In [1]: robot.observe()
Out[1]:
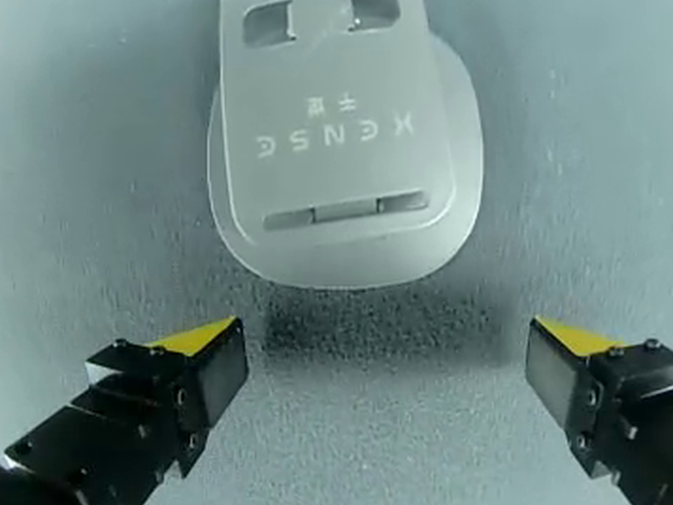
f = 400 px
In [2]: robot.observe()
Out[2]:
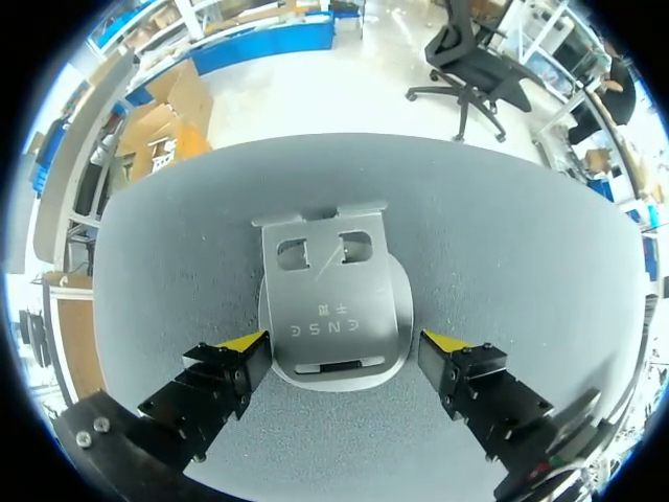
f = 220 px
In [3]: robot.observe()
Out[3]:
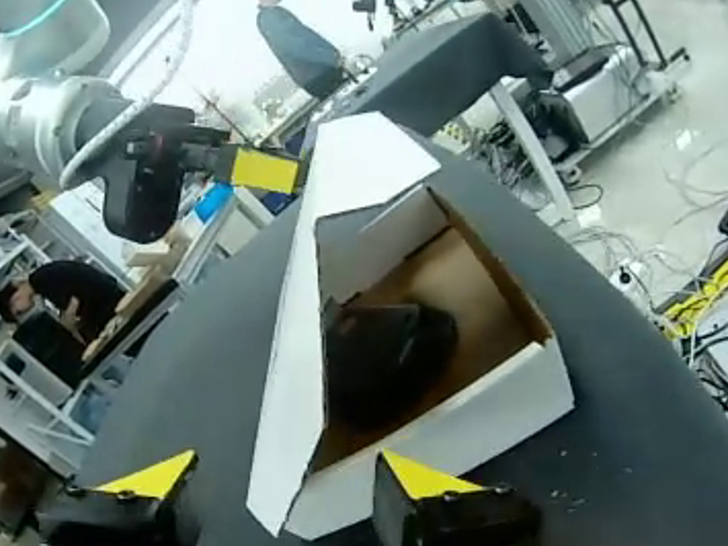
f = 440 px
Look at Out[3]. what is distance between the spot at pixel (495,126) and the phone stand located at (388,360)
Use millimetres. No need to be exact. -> 2062 millimetres
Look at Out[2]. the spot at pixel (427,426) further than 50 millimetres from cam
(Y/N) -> Y
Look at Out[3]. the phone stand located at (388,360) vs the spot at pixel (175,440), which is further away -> the spot at pixel (175,440)
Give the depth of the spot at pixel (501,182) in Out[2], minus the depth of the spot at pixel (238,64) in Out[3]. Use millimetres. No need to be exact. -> -4049 millimetres
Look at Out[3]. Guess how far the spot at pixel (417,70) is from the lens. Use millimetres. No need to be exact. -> 1101 millimetres
